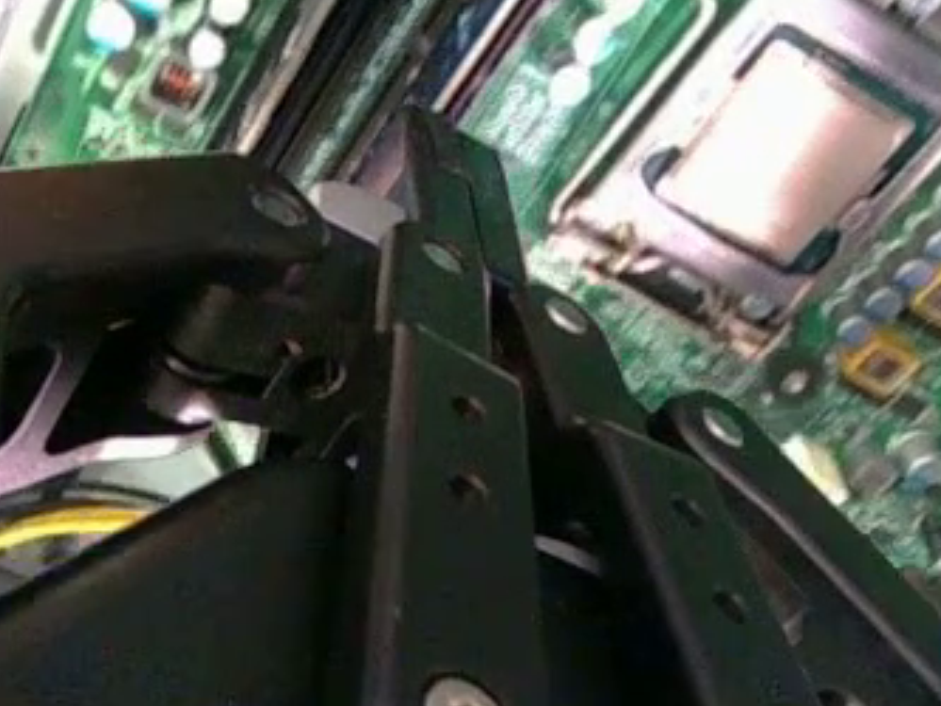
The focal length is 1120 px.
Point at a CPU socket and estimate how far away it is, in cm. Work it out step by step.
Pixel: (786, 136)
Opposite edges: (643, 289), (891, 18)
Size in the image = sqrt((891 - 643)^2 + (289 - 18)^2) = 367 px
True size ≈ 6.3 cm
Depth = focal length * true size / size in the image = 1120 * 6.3 / 367 = 19.2 cm
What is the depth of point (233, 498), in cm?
8.4
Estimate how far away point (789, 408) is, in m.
0.226
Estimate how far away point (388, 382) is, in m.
0.095
